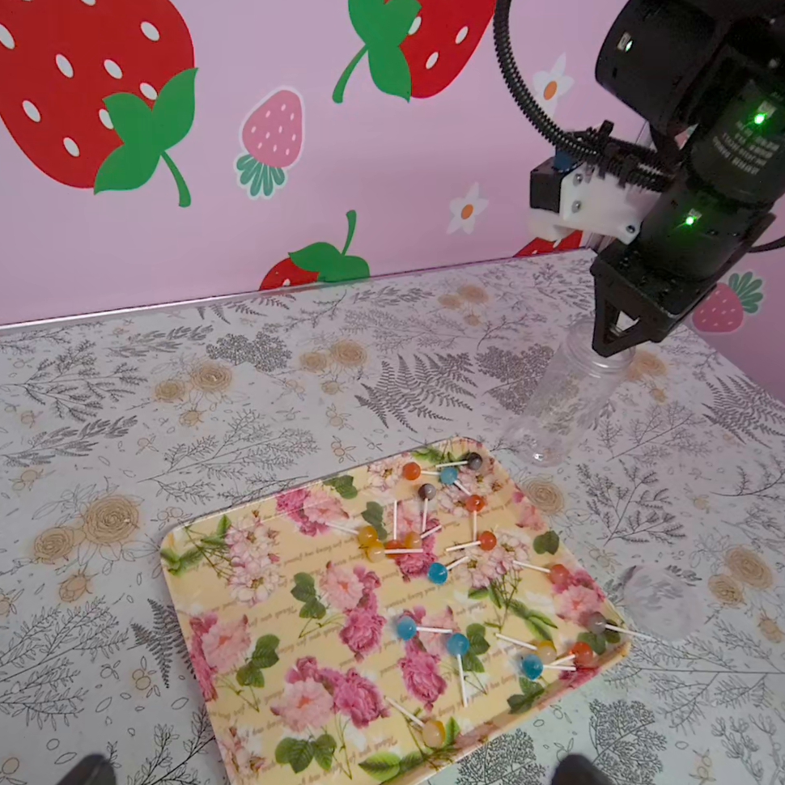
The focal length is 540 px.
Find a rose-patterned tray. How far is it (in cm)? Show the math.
Position in the image: (290, 604)
Opposite edges: (207, 709), (540, 512)
Size in pixels = sqrt((540 - 207)^2 + (709 - 512)^2) = 387 px
Actual size: about 29.2 cm
Distance from the camera = focal length * actual size / size in pixels = 540 * 29.2 / 387 = 40.7 cm
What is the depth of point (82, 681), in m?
0.338
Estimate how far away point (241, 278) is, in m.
0.625
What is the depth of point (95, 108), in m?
0.450
